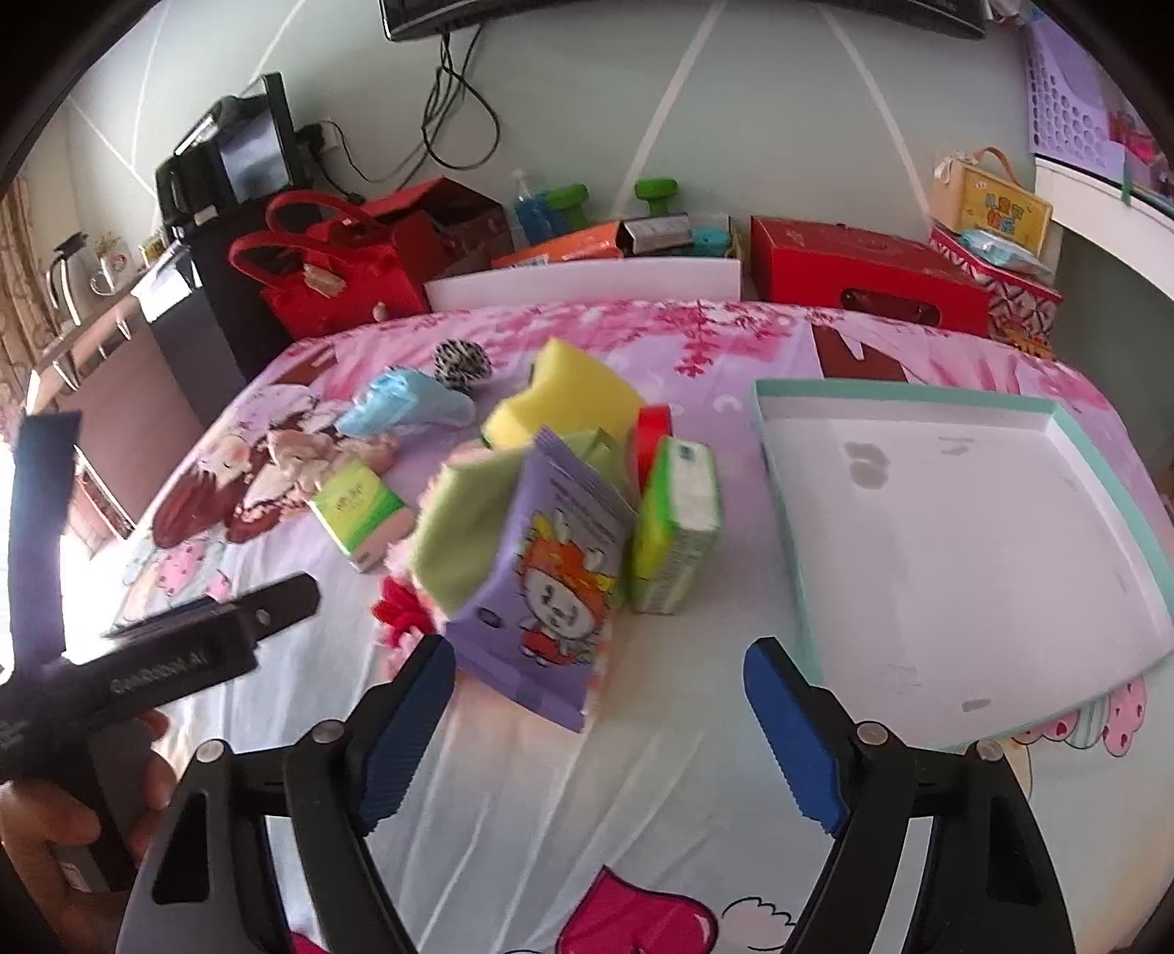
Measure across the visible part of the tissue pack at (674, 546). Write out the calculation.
Actual size ~ 7.6 cm
Edge pixels: (663, 614), (693, 441)
Size in the image = sqrt((693 - 663)**2 + (614 - 441)**2) = 176 px
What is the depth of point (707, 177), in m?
0.581
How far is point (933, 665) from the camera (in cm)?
15.1
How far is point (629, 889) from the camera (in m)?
0.119
